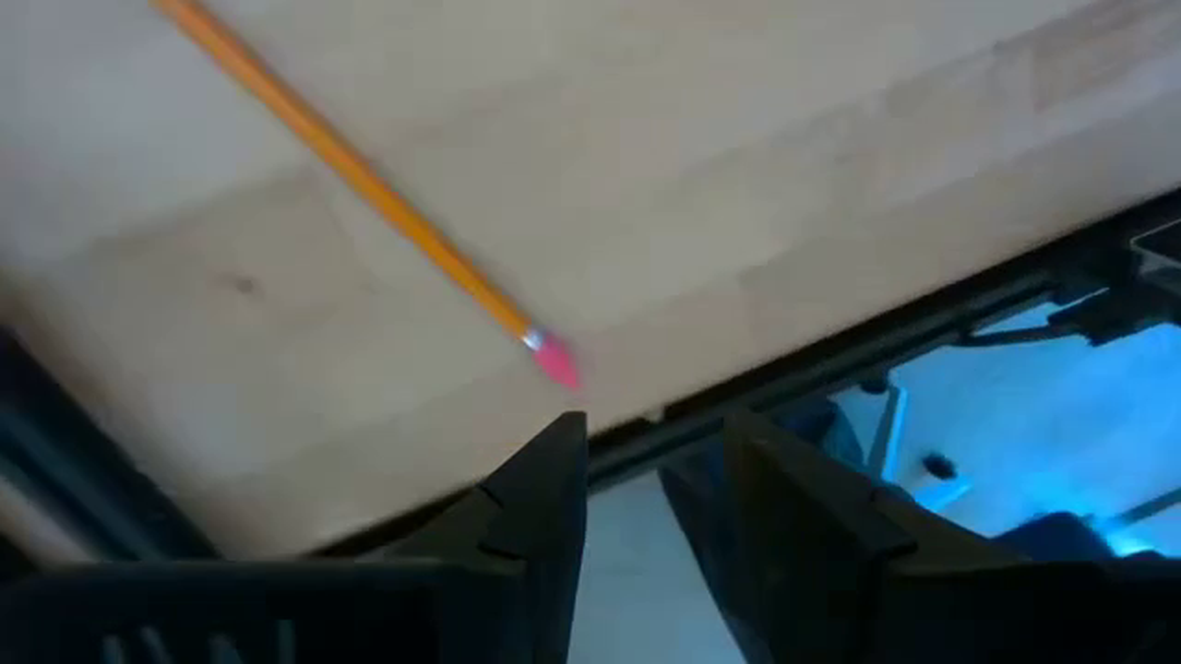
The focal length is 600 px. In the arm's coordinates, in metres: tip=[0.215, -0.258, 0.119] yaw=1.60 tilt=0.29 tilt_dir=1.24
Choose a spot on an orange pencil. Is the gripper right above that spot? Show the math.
Orange pencil: pixel (453, 264)
Going straight down, the gripper lands at: (534, 247)
Error right in the picture ≈ -0.029 m
Error up in the picture ≈ -0.003 m
Picture right, in the arm's axes = (cos(yaw), sin(yaw)) = (cos(1.60), sin(1.60)) = (-0.029, 1.000)
Picture up, in the arm's axes = (-sin(yaw), cos(yaw)) = (-1.000, -0.029)
Move = error right × picture right + error up × picture up = -0.029 × (-0.029, 1.000) + (-0.003) × (-1.000, -0.029) = (0.004, -0.029) m
Goal = tip + move = (0.215, -0.258) + (0.004, -0.029) = (0.219, -0.287) m
Length of the move = √(0.004² + (-0.029)²) = 0.029 m
Lined up (within 0.02 m)? 0.029 ≥ 0.02, so no
